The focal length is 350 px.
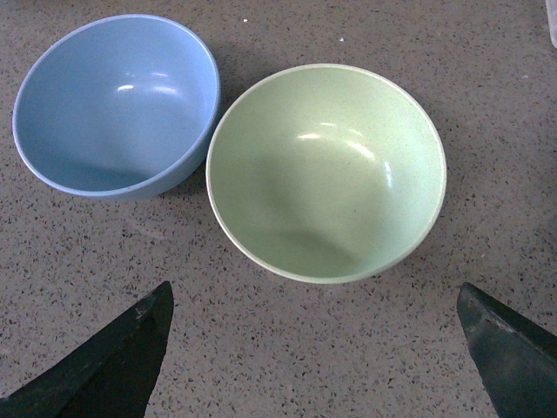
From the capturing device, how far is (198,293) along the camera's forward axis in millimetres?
234

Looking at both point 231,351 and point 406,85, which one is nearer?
point 231,351

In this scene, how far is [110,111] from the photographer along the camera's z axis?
268 mm

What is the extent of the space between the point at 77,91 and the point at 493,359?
290mm

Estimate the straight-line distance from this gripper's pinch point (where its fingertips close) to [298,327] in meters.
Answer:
0.133

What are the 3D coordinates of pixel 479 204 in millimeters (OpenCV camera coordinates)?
(139, -6, 239)

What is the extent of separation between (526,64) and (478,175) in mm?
107

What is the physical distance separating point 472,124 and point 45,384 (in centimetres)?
28.8

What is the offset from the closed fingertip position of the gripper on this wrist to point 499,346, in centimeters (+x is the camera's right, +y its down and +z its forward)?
(4.5, 0.9, -1.8)

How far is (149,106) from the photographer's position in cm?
27.4

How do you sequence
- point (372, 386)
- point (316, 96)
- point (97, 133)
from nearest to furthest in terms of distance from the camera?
point (372, 386) → point (316, 96) → point (97, 133)

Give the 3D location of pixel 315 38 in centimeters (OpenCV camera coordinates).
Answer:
(3.1, -14.7, 29.0)

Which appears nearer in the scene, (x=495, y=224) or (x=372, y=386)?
(x=372, y=386)

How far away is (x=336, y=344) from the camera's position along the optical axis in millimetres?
218

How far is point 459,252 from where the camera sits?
9.05 inches

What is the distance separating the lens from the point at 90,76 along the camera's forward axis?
0.255 metres

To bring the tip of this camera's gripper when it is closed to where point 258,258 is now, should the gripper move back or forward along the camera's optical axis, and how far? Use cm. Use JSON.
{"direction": "forward", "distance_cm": 8.0}

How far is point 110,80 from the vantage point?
264 mm

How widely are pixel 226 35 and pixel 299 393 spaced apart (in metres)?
0.284

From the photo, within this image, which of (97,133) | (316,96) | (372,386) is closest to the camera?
(372,386)

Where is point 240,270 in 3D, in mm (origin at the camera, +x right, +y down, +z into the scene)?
(-26, 39, 237)

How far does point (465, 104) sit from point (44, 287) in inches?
13.27

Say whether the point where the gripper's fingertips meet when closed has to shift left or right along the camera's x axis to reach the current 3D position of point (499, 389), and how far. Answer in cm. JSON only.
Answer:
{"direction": "right", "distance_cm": 4.5}

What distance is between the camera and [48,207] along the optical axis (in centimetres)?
26.1

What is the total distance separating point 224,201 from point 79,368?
14.0 centimetres

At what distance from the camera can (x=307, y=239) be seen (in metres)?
0.240

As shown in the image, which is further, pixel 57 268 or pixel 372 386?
pixel 57 268
